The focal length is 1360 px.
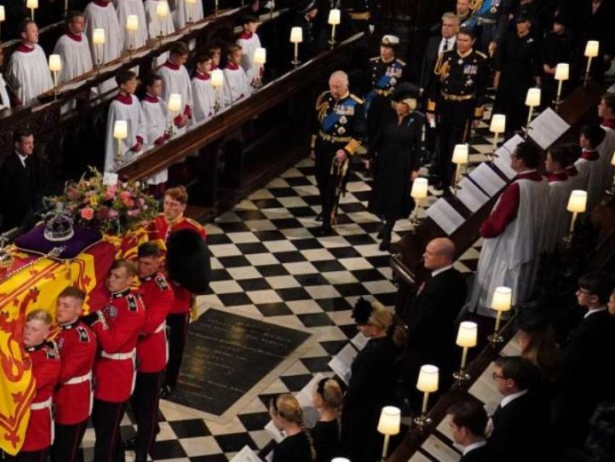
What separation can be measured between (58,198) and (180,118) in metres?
4.96

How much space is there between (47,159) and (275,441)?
5.72 metres

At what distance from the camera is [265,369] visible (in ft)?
41.3

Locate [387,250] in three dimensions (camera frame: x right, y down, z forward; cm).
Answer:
(90, 22, 1530)

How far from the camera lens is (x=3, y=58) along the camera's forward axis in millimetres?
15102

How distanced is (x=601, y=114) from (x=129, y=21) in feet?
19.1

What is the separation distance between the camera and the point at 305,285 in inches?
565

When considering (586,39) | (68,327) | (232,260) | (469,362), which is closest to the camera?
(68,327)

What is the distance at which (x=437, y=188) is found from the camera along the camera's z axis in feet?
55.6

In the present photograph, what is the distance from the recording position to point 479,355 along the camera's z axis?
35.3ft

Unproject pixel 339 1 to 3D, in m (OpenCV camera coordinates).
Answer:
(0.45, -3.25, 19.35)

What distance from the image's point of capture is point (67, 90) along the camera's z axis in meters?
14.6

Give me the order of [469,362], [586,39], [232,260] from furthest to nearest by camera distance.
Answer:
[586,39]
[232,260]
[469,362]

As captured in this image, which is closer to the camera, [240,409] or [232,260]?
[240,409]

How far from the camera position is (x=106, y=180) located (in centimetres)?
1067

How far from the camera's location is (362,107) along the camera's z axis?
1511 cm

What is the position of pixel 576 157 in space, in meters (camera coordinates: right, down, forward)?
(2.48, -0.67, 12.57)

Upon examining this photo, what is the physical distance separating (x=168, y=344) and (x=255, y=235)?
4.16 m

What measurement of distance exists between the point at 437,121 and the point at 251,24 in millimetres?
2641

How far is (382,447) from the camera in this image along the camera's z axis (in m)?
10.3

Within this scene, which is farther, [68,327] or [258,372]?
[258,372]

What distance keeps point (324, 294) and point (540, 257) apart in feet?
9.05

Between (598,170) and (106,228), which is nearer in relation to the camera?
(106,228)
